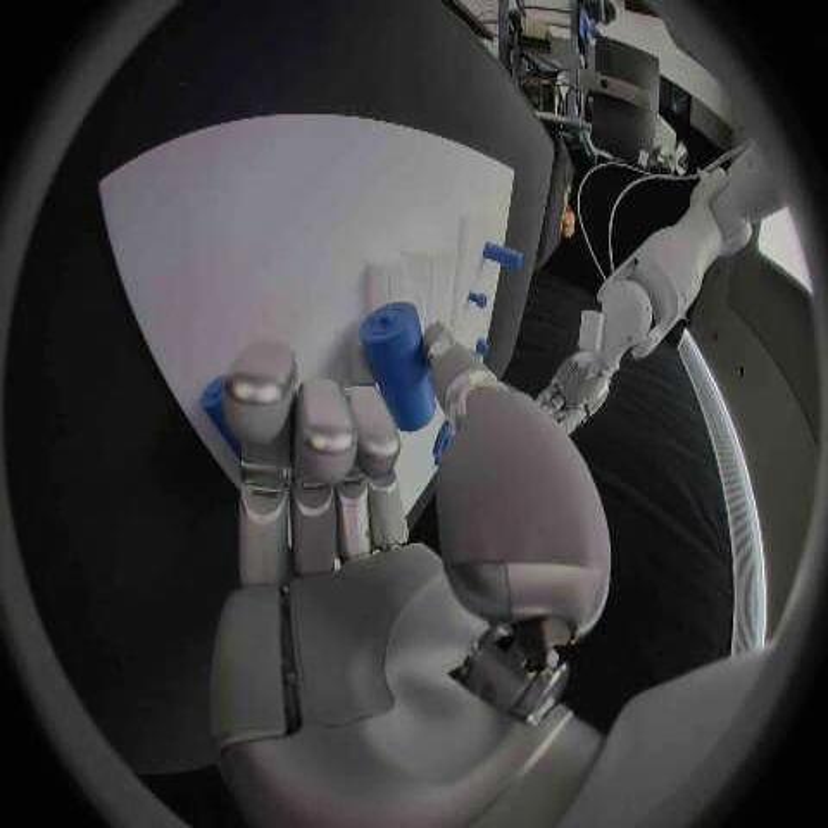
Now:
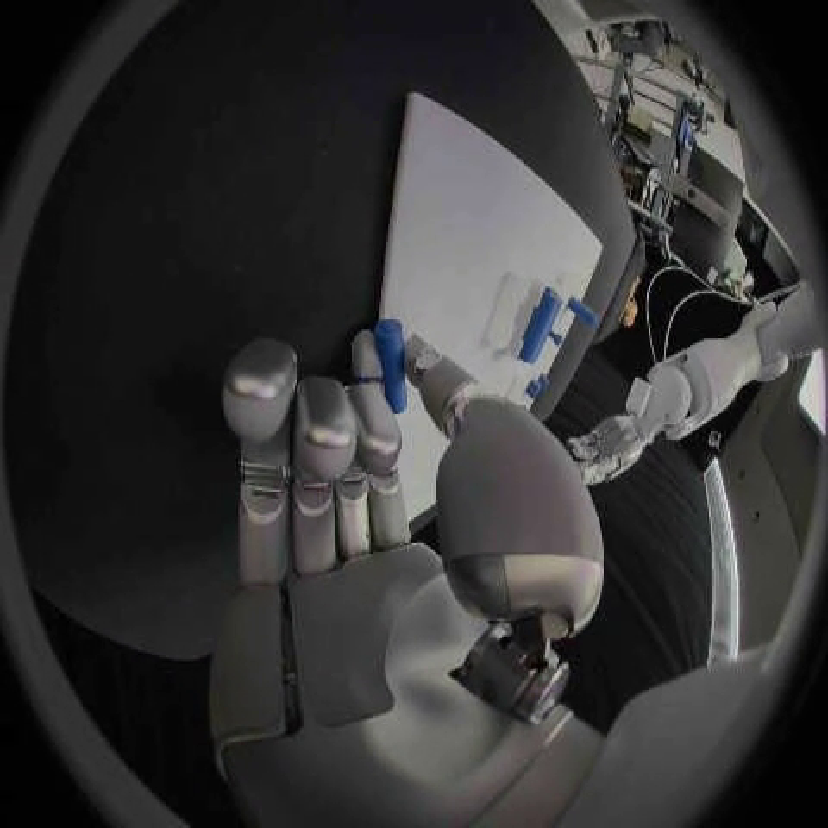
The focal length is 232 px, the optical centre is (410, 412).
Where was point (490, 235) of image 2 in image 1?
[308, 254]
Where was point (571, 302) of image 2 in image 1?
[488, 251]
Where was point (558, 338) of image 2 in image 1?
[482, 300]
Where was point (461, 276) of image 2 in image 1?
[286, 336]
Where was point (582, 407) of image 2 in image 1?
[542, 334]
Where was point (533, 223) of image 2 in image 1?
[385, 191]
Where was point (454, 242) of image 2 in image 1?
[248, 309]
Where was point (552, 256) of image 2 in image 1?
[438, 215]
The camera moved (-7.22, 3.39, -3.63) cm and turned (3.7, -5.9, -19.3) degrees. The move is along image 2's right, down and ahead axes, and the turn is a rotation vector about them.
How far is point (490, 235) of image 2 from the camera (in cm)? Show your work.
Same point in image 1: (308, 254)
Lens distortion: too large to triangulate
Estimated depth ≈ 13.8 cm
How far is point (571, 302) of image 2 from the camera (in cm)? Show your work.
Same point in image 1: (488, 251)
Lens distortion: too large to triangulate
Estimated depth ≈ 26.1 cm
